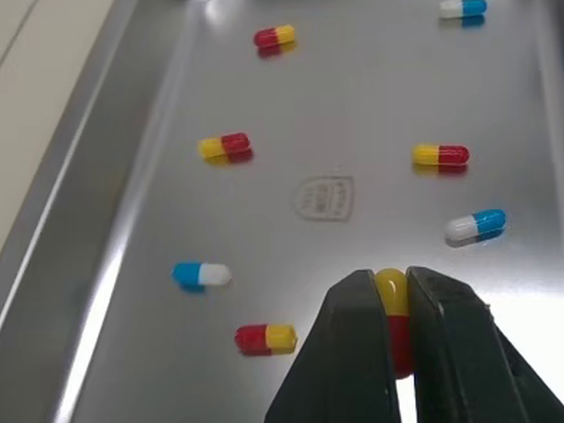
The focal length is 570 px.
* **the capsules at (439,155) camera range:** 20 cm
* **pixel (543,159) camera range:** 20 cm
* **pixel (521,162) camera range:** 20 cm
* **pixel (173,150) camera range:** 24 cm
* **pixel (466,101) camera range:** 22 cm
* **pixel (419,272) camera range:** 10 cm
